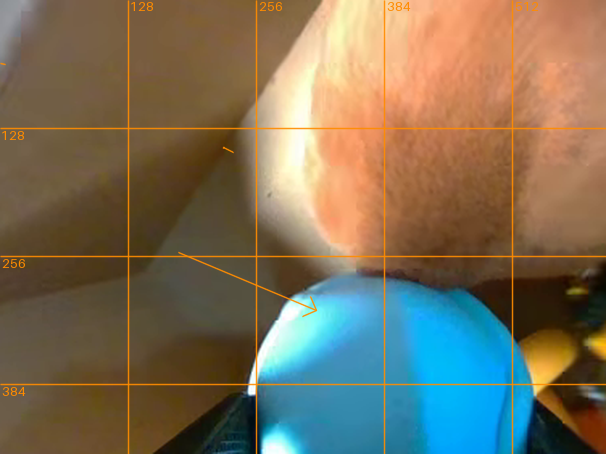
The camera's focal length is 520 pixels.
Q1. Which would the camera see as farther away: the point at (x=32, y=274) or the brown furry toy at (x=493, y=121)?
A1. the point at (x=32, y=274)

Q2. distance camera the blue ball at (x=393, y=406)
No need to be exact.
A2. roughly 0.08 m

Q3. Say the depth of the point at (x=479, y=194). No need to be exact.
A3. roughly 0.09 m

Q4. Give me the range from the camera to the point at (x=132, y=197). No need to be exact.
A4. roughly 0.15 m

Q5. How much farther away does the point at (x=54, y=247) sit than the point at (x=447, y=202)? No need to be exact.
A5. roughly 0.05 m

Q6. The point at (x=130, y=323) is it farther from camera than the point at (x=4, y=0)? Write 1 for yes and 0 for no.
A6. 1

